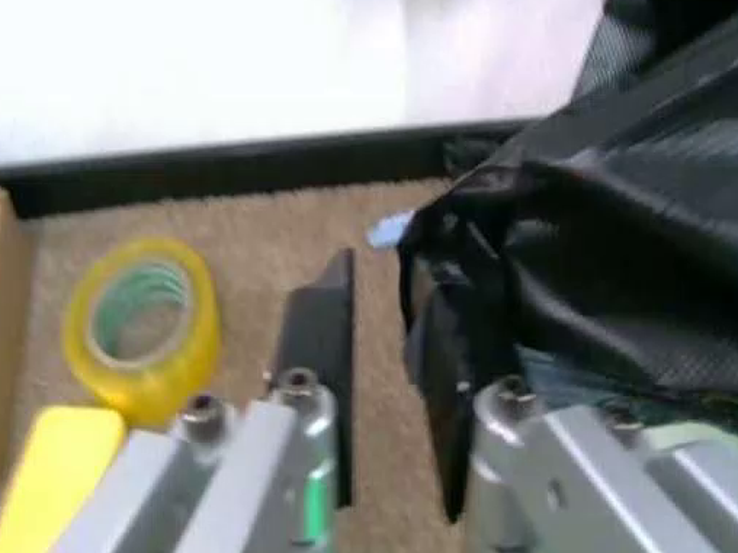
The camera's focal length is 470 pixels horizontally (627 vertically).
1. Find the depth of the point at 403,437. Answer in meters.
Around 0.396 meters.
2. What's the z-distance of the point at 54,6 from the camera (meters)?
Somewhere near 0.365 meters.
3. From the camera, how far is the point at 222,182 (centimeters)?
Approximately 49.1 centimeters.
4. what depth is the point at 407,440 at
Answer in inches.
I'd say 15.6 inches.
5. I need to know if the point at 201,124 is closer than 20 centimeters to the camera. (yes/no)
no
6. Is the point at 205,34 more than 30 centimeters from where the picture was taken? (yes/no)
yes
